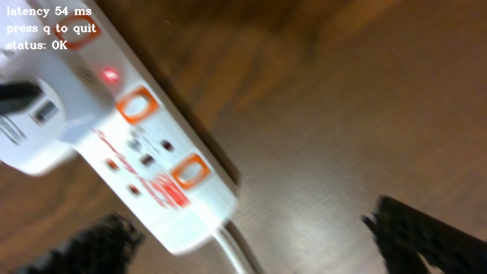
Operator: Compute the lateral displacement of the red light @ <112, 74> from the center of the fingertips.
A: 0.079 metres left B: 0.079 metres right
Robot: A
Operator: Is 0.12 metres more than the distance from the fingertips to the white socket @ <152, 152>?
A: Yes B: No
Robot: A
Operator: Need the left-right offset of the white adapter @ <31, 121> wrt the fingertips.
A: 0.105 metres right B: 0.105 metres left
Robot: B
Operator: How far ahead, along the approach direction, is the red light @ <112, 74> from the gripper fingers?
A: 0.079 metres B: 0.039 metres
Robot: A
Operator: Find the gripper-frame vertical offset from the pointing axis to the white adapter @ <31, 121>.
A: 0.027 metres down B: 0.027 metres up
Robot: B
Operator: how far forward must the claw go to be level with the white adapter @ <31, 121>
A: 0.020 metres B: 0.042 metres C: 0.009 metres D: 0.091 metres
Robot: B
